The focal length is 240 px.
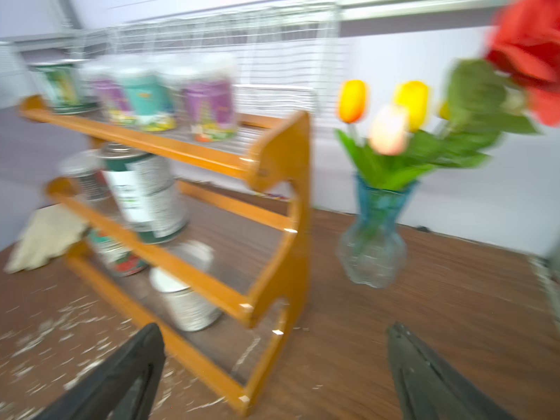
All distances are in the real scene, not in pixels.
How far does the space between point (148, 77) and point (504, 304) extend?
0.583 metres

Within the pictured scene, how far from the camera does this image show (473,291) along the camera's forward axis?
1.370 feet

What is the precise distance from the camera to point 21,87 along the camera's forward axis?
0.471m

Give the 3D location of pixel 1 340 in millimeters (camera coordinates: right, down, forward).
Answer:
(-478, 208, 393)

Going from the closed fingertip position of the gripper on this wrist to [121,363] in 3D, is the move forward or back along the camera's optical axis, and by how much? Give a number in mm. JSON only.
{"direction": "back", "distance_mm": 23}

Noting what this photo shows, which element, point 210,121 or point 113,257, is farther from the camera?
point 113,257

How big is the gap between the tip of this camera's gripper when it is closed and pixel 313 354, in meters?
0.305

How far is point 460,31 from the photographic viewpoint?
1.151ft

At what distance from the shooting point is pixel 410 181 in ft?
0.989

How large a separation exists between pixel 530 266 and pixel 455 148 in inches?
14.95

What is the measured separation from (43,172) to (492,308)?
3.528 ft

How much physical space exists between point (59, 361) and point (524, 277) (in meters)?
0.790

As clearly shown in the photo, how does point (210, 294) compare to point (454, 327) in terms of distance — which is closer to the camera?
point (210, 294)

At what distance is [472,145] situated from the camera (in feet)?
0.770

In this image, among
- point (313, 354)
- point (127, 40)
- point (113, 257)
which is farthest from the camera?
point (127, 40)

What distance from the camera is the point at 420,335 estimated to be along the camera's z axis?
0.369m

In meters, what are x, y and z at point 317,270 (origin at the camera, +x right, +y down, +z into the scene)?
(0.073, 0.110, 0.466)

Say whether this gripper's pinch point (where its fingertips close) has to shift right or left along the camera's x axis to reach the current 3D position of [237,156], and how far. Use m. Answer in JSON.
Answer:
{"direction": "left", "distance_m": 0.034}

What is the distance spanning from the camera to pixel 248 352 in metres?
0.360

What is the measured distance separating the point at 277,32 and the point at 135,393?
1.687 ft

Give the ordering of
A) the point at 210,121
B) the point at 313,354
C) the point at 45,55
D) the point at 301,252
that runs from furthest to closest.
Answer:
the point at 45,55
the point at 313,354
the point at 301,252
the point at 210,121

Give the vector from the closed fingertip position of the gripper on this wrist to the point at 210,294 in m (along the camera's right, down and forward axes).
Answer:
(-0.074, 0.038, 0.162)

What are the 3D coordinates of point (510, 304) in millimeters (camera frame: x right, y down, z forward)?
(373, 143, 397)

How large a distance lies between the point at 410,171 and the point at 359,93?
103mm

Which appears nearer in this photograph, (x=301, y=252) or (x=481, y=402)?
(x=481, y=402)

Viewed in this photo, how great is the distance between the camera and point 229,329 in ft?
1.269

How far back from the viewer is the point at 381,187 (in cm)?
31.8
